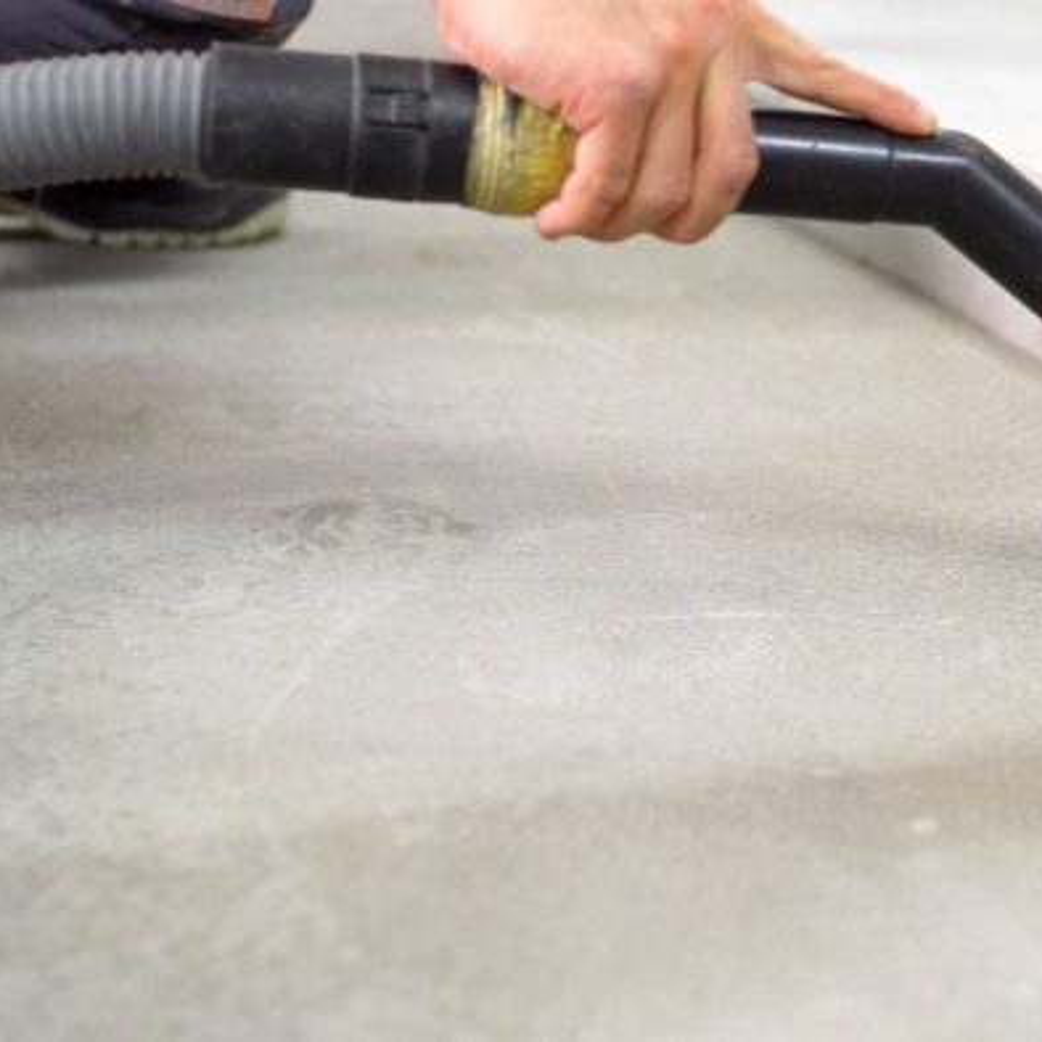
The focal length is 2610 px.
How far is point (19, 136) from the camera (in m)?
0.905
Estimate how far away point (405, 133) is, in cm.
91.8
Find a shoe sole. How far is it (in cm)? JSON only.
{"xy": [88, 234], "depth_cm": 154.5}
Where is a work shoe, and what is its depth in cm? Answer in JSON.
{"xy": [120, 215], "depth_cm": 154.0}
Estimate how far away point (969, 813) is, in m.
0.909
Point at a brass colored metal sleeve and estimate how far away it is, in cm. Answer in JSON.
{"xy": [517, 154], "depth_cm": 92.4}
